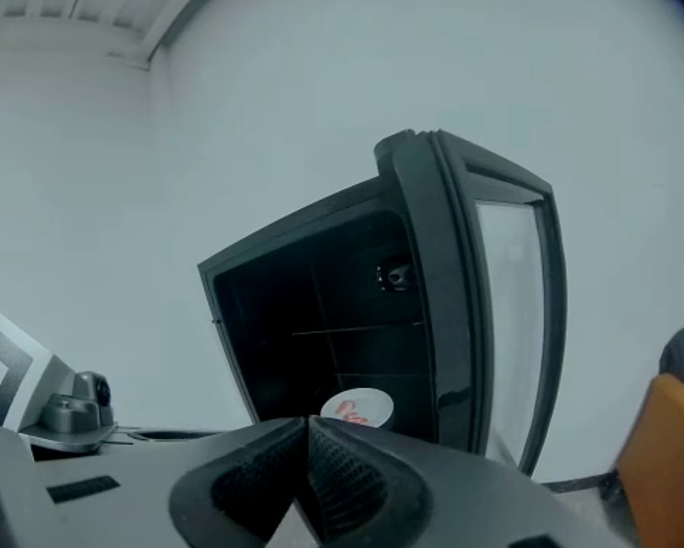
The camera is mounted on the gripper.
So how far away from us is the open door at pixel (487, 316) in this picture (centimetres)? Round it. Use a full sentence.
The open door at pixel (487, 316) is at a depth of 14 centimetres.
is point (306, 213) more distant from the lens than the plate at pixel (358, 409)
no
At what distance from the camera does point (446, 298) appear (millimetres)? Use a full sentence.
Point (446, 298) has a depth from the camera of 157 millimetres.
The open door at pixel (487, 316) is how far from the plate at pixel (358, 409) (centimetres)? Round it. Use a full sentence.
Measured point to point, the plate at pixel (358, 409) and the open door at pixel (487, 316) are 37 centimetres apart.
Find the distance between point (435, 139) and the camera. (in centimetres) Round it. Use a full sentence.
The depth of point (435, 139) is 14 centimetres.
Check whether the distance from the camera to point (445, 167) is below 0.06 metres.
no
